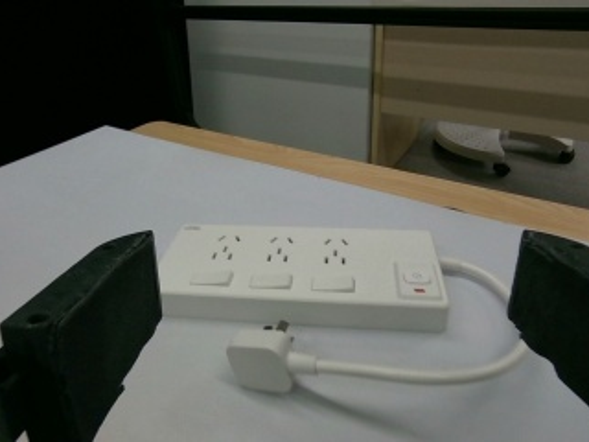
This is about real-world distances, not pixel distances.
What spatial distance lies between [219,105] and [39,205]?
1.55 metres

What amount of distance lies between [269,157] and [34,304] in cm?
51.3

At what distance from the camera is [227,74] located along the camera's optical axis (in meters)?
1.80

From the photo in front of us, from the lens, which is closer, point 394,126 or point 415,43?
point 415,43

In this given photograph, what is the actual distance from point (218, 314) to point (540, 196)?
1.66m

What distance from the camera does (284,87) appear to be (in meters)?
1.68

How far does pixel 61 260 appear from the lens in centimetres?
36.3

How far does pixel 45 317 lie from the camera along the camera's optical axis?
0.203 feet

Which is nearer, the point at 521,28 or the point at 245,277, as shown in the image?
the point at 245,277

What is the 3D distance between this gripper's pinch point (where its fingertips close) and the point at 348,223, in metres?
0.28

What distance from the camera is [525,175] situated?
172.0 cm

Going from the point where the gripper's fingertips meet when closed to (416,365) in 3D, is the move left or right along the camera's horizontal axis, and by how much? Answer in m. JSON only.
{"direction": "right", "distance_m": 0.067}

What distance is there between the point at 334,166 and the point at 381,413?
358 millimetres

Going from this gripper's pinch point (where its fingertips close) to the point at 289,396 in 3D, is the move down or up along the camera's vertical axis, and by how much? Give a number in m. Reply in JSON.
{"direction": "down", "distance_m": 0.098}

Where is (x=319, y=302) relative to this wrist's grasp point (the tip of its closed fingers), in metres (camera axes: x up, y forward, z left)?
(-0.049, 0.157, -0.007)

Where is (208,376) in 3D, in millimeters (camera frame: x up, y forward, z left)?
(-98, 252, 54)

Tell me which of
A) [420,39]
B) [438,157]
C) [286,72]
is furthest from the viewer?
[438,157]

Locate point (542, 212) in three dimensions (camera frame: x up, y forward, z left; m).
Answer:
(0.009, 0.408, -0.256)

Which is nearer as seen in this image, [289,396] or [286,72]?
[289,396]

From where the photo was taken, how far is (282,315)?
0.913ft

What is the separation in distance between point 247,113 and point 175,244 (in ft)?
5.25

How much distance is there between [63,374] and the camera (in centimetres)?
6.1

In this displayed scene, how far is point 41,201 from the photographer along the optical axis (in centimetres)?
45.9

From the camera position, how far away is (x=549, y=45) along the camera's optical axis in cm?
115.4

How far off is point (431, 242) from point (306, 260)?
0.327 ft

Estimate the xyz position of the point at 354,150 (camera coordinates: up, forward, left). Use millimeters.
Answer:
(292, 1648, -247)

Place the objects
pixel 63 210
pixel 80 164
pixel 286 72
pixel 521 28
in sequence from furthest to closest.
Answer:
pixel 286 72 > pixel 521 28 > pixel 80 164 > pixel 63 210
